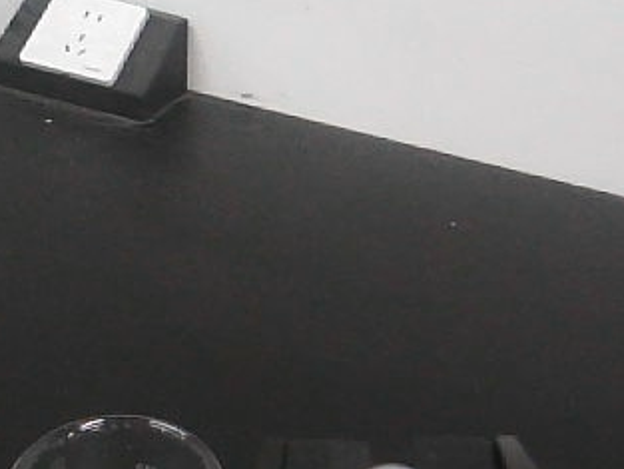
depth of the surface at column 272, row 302 Roughly 63.9 cm from the viewpoint.
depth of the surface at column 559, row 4 Roughly 77.4 cm from the viewpoint.
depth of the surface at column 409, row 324 Roughly 63.6 cm from the viewpoint.
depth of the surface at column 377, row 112 Roughly 86.9 cm from the viewpoint.
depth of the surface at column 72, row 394 Roughly 54.1 cm from the viewpoint.
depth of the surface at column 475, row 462 Roughly 10.9 cm from the viewpoint.
